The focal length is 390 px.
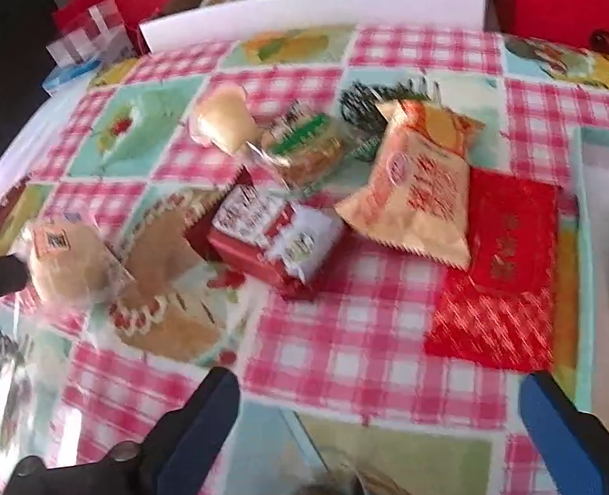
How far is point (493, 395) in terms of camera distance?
14.5cm

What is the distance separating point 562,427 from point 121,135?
0.364m

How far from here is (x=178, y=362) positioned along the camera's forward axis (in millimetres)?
189

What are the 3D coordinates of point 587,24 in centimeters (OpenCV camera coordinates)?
(28.5, -24.7, 27.9)

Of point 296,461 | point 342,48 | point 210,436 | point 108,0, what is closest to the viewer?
point 210,436

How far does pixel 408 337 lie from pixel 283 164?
119 mm

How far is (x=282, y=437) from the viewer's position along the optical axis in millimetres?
158

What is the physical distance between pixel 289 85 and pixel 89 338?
230mm

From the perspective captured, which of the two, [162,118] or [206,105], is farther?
[162,118]

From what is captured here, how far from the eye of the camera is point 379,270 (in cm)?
19.2

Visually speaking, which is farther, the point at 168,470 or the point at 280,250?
the point at 280,250

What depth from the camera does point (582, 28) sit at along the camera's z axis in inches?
11.20

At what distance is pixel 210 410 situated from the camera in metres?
0.092

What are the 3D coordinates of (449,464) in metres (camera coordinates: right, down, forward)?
(0.057, 0.091, 0.135)

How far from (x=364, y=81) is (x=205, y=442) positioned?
262 mm

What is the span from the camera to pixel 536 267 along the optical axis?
0.161 meters

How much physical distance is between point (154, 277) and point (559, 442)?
216mm

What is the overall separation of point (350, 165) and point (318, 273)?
8.5cm

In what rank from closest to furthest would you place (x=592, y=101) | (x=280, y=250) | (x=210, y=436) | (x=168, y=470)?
(x=168, y=470) < (x=210, y=436) < (x=280, y=250) < (x=592, y=101)

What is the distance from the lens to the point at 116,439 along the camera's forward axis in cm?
17.4

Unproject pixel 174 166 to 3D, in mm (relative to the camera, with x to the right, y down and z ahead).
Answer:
(-97, -60, 273)

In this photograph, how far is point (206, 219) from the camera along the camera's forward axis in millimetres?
202

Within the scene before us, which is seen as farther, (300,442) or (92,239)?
(92,239)
